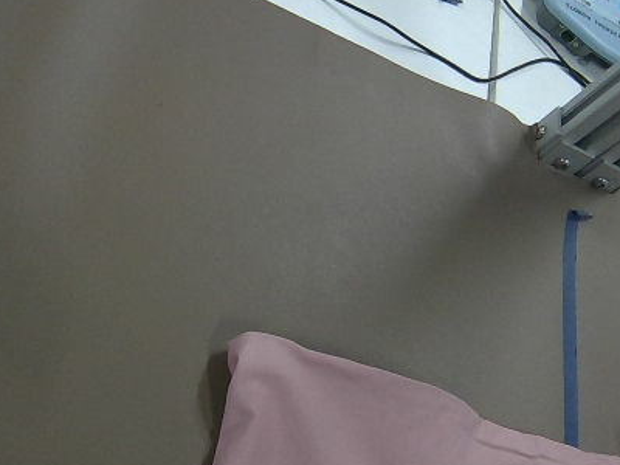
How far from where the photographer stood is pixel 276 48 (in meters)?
0.446

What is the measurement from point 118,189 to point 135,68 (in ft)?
0.259

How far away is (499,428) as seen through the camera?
0.389m

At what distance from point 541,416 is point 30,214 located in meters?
0.291

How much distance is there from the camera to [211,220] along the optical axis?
369 millimetres

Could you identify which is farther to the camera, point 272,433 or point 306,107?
point 306,107

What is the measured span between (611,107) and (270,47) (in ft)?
0.685

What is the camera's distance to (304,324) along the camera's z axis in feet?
1.196

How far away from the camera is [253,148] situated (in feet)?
1.322

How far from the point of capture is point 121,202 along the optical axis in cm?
35.0

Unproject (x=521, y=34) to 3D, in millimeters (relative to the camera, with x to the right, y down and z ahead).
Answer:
(208, -196, 751)

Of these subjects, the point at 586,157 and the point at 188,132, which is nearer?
the point at 188,132

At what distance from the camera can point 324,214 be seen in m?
0.403

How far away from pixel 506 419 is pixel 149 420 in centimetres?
19.6

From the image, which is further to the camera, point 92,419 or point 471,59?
point 471,59

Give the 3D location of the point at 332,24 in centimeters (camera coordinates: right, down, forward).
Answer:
(1.8, -17.9, 63.6)

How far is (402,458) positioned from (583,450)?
120 millimetres

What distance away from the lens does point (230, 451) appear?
1.031 ft

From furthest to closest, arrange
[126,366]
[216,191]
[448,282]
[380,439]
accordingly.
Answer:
[448,282]
[216,191]
[380,439]
[126,366]

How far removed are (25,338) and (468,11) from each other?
0.575 m

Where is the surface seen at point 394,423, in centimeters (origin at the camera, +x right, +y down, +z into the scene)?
(4.2, 9.5, 36.0)

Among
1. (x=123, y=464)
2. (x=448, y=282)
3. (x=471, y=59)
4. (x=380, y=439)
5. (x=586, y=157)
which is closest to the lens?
(x=123, y=464)

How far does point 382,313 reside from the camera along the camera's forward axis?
1.276ft
